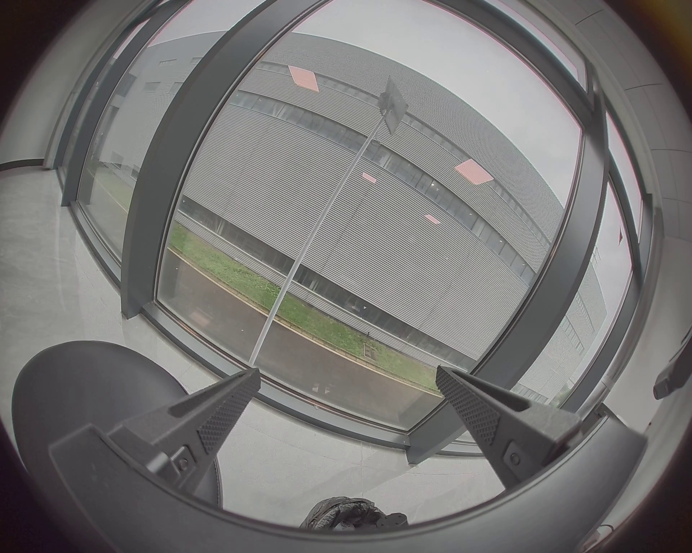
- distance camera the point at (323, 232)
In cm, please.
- About 56.2 centimeters.
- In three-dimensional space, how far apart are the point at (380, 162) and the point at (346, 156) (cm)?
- About 10.4 centimeters, straight-line.
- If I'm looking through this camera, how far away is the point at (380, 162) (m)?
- It's about 0.505 meters away.
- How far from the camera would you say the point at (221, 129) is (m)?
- It's roughly 0.475 meters from the lens.
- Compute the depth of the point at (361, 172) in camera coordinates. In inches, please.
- The camera is 20.4 inches from the point at (361, 172).
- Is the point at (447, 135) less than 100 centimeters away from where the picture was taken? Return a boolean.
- True
